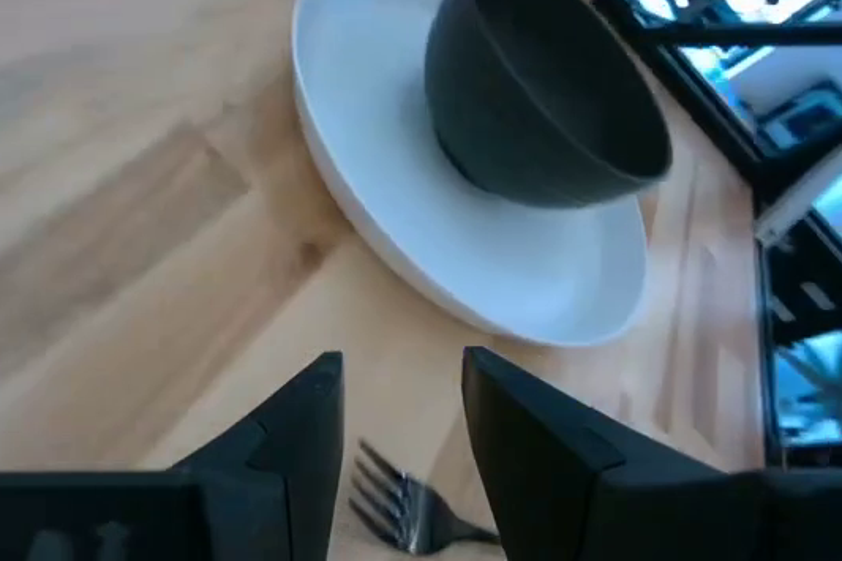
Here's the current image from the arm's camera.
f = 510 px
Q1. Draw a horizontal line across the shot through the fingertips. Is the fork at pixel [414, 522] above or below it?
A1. below

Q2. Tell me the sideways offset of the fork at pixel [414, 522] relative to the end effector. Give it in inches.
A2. 0.5 inches to the right

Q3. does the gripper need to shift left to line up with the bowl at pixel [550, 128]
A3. nope

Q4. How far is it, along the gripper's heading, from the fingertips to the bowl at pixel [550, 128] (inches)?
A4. about 4.9 inches

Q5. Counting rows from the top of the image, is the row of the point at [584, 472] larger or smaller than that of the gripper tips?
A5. larger

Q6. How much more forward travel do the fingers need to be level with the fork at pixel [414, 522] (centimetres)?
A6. about 5.6 centimetres

